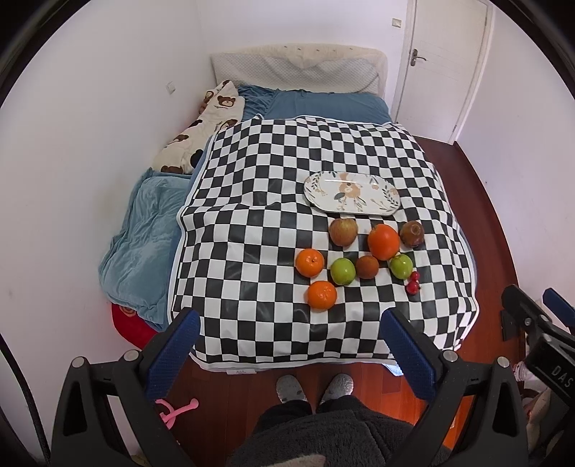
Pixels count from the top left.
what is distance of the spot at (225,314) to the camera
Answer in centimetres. Looks like 43.9 cm.
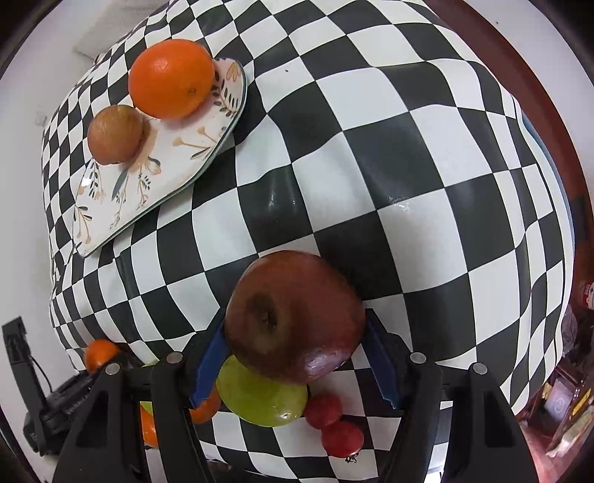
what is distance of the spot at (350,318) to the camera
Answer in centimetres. Looks like 9.0 cm.
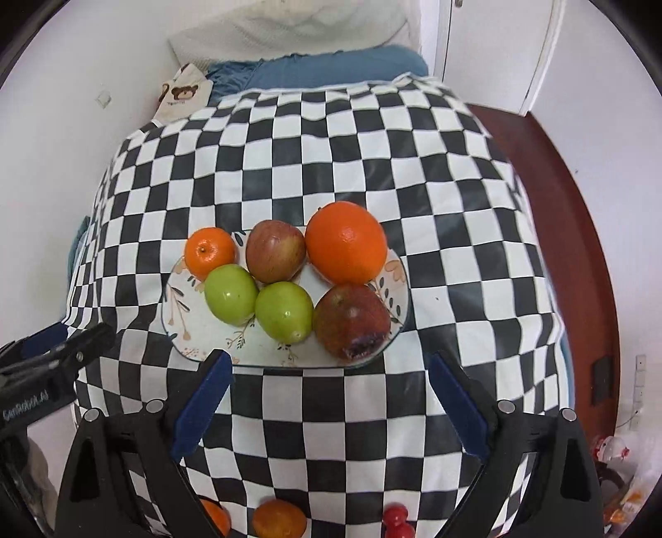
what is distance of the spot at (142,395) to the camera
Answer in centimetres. Looks like 21.3 cm.
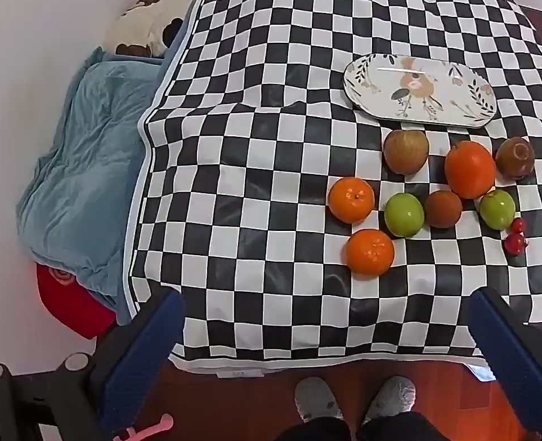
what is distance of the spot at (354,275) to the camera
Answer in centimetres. Looks like 44.6 cm.
